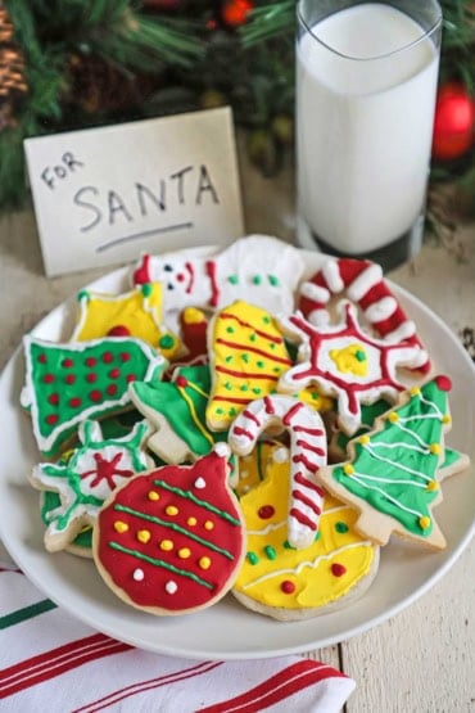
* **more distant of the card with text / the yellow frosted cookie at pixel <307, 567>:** card with text
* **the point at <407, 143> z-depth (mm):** 931
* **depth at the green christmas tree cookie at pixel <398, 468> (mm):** 838
